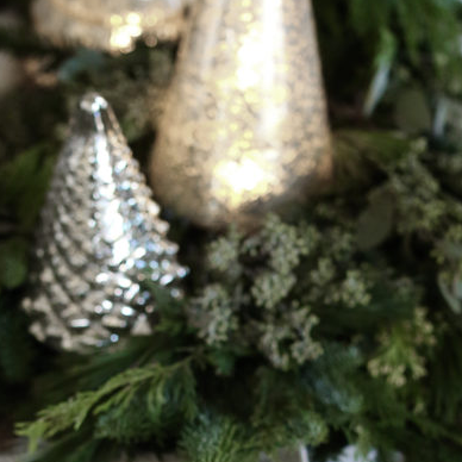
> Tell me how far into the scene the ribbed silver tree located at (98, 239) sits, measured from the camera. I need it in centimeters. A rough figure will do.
It's about 124cm away.
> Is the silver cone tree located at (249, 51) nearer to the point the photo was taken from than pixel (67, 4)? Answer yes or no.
Yes
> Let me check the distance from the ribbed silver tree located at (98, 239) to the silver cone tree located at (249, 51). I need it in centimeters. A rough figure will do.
Roughly 19cm.
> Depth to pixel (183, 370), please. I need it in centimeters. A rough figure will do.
Pixel (183, 370) sits about 121cm away.
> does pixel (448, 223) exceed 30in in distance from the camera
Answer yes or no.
Yes
